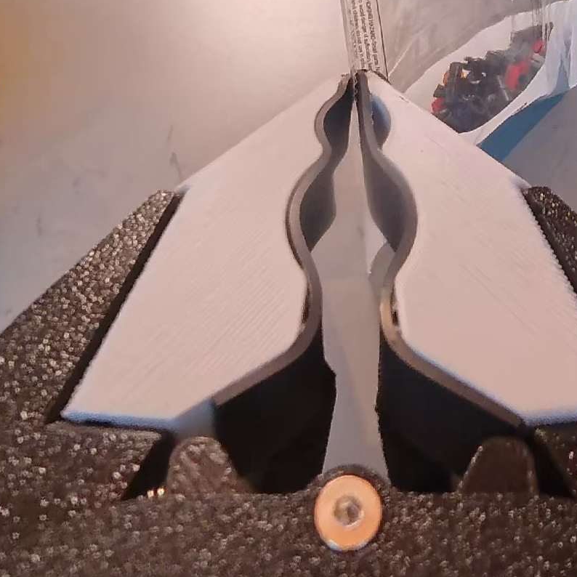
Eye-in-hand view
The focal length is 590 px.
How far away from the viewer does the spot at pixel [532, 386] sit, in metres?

0.07 metres.

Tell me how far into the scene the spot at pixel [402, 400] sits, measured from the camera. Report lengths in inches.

3 inches.

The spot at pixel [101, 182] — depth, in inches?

9 inches.

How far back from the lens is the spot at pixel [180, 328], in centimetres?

8 centimetres.

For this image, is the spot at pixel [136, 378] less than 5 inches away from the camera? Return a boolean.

True

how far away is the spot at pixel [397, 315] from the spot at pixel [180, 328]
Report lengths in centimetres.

3 centimetres.

